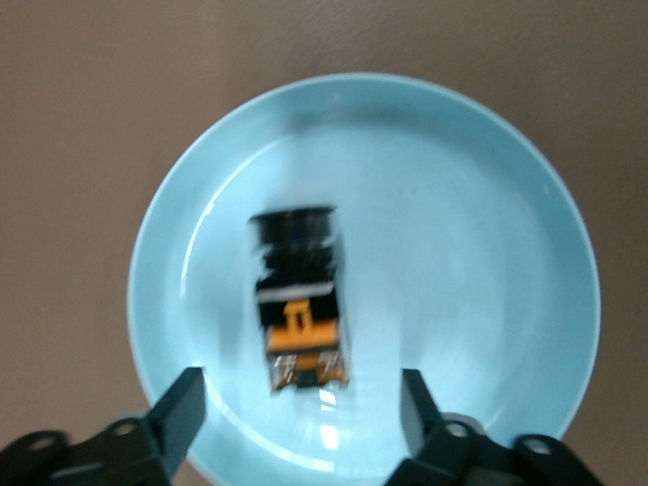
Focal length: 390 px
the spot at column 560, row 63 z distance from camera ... 6.2 inches
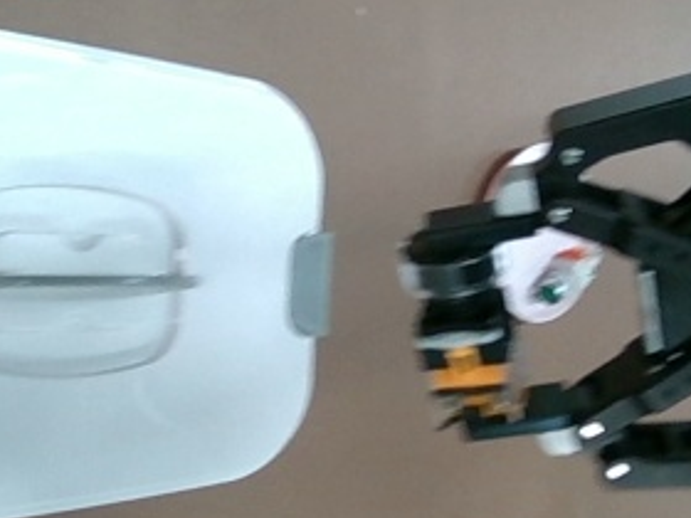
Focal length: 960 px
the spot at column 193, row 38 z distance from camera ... 27.9 inches
